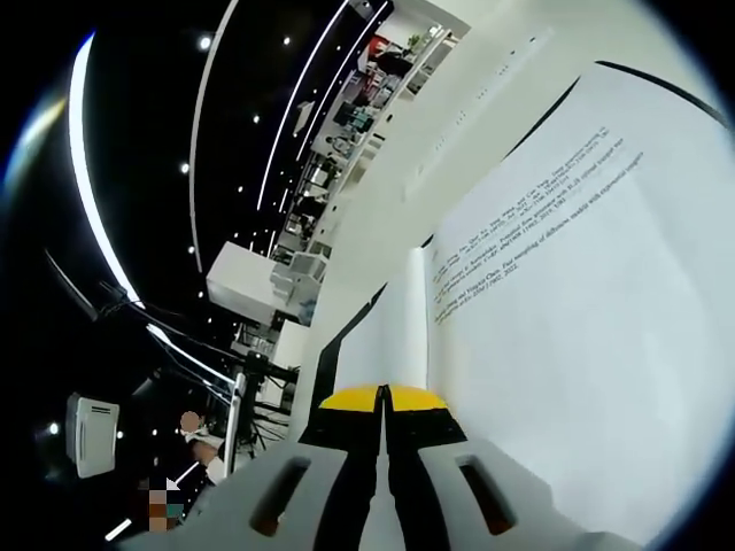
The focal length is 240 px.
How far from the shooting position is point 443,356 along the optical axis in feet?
0.36

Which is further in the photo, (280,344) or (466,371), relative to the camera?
(280,344)

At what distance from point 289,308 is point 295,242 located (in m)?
1.53

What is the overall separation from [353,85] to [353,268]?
4946 millimetres

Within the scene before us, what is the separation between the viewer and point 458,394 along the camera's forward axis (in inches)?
3.53

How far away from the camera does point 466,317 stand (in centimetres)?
10.4

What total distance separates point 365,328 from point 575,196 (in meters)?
0.21

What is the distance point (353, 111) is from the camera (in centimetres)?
454.8

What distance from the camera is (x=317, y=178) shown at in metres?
4.96

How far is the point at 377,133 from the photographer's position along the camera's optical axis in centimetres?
190.4

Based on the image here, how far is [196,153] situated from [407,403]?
348.9 centimetres

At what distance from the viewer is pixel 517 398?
65 mm

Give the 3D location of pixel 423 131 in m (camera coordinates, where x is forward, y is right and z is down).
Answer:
(0.357, 0.079, -0.258)

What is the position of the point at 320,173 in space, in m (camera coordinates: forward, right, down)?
(4.944, -1.263, -2.382)

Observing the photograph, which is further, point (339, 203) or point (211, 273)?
point (211, 273)

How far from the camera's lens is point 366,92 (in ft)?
11.96

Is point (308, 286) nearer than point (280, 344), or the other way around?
point (280, 344)
